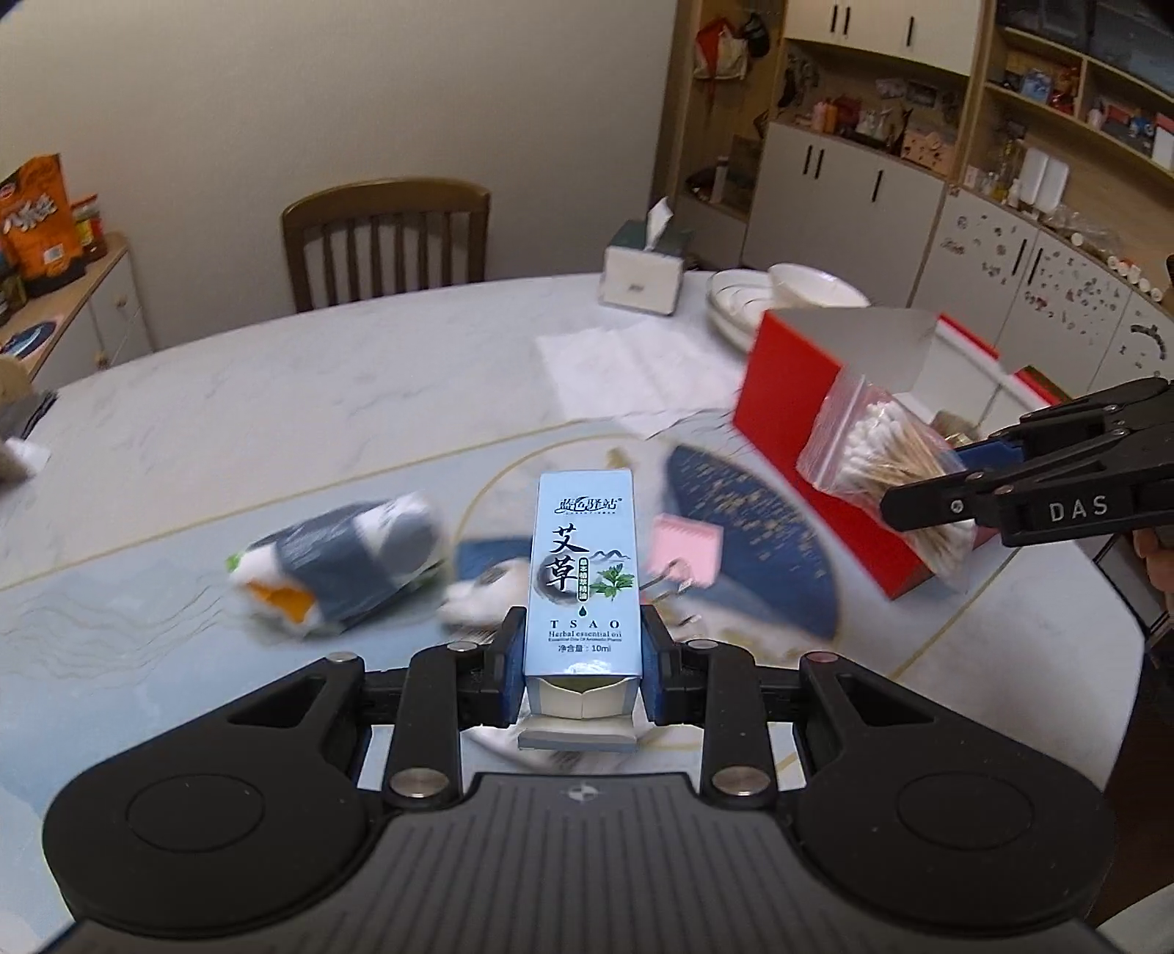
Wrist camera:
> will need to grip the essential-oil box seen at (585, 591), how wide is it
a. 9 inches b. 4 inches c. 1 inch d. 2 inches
c
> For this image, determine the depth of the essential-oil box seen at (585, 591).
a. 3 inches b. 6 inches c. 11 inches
b
